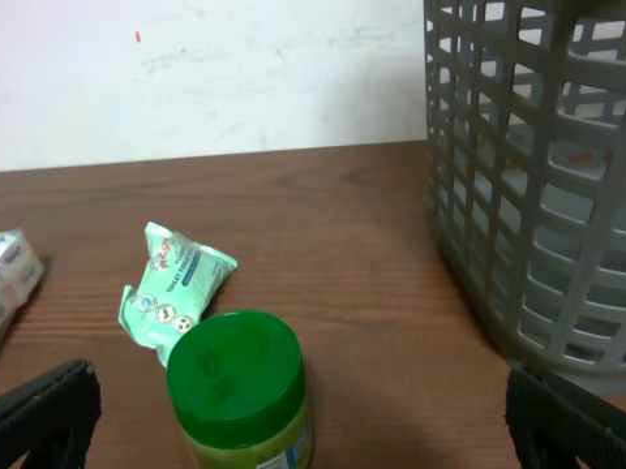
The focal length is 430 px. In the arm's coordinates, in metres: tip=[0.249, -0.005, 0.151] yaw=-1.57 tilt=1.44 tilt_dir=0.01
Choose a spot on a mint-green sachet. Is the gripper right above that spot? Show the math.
Mint-green sachet: pixel (188, 269)
Spot straight below the gripper: below the picture
Error right in the picture ≈ -0.099 m
Error up in the picture ≈ 0.205 m
Picture right, in the arm's axes = (cos(yaw), sin(yaw)) = (cos(-1.57), sin(-1.57)) = (0.001, -1.000)
Picture up, in the arm's axes = (-sin(yaw), cos(yaw)) = (1.000, 0.001)
Move = error right × picture right + error up × picture up = -0.099 × (0.001, -1.000) + 0.205 × (1.000, 0.001) = (0.205, 0.099) m
Goal = tip + move = (0.249, -0.005) + (0.205, 0.099) = (0.454, 0.094) m
Distance to move = √(0.205² + 0.099²) = 0.228 m
Lined up (within 0.02 m)? 0.228 ≥ 0.02, so no
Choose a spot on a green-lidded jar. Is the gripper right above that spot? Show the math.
Green-lidded jar: pixel (235, 366)
Spot straight below the gripper: below the picture
Error right in the picture ≈ -0.037 m
Error up in the picture ≈ 0.073 m
Picture right, in the arm's axes = (cos(yaw), sin(yaw)) = (cos(-1.57), sin(-1.57)) = (0.001, -1.000)
Picture up, in the arm's axes = (-sin(yaw), cos(yaw)) = (1.000, 0.001)
Move = error right × picture right + error up × picture up = -0.037 × (0.001, -1.000) + 0.073 × (1.000, 0.001) = (0.073, 0.037) m
Goal = tip + move = (0.249, -0.005) + (0.073, 0.037) = (0.322, 0.032) m
Distance to move = √(0.073² + 0.037²) = 0.082 m
Lined up (within 0.02 m)? 0.082 ≥ 0.02, so no
